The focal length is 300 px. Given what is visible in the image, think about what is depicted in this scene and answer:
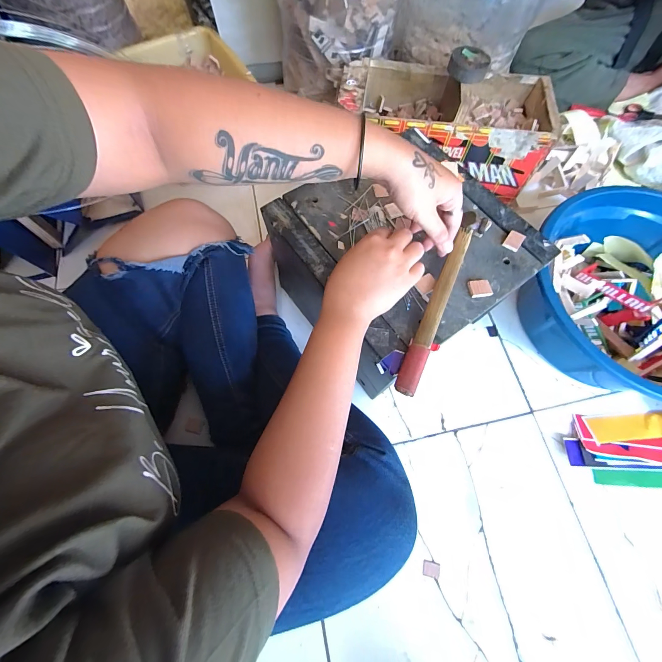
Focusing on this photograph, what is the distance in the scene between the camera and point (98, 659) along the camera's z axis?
0.126m

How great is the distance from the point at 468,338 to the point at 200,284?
1.515ft

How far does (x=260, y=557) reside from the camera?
0.199m

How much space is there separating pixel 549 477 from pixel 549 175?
0.647 metres

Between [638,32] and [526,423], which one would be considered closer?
[526,423]

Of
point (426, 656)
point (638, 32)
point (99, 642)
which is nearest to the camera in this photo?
point (99, 642)

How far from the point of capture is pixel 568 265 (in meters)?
0.539

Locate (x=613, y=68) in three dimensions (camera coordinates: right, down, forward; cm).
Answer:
(70.0, -65.0, 74.5)

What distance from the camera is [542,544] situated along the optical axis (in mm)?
475

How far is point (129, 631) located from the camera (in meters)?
0.137

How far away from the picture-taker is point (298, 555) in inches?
8.85

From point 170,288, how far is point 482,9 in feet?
2.186

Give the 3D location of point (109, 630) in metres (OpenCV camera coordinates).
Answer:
(-0.100, 0.135, 0.135)

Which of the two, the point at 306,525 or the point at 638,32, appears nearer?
the point at 306,525

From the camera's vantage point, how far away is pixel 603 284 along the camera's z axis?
19.84 inches

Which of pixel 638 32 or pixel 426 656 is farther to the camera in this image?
pixel 638 32

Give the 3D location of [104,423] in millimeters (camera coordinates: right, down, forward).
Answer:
(-157, 65, 209)

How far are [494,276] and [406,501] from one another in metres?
0.277

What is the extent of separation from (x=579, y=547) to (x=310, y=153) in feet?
2.140

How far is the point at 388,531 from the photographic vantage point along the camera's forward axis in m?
0.281

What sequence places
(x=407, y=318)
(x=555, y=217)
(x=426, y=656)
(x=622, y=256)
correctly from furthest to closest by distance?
(x=622, y=256) → (x=555, y=217) → (x=426, y=656) → (x=407, y=318)

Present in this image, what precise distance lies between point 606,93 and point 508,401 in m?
0.862

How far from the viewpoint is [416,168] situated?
0.272 m
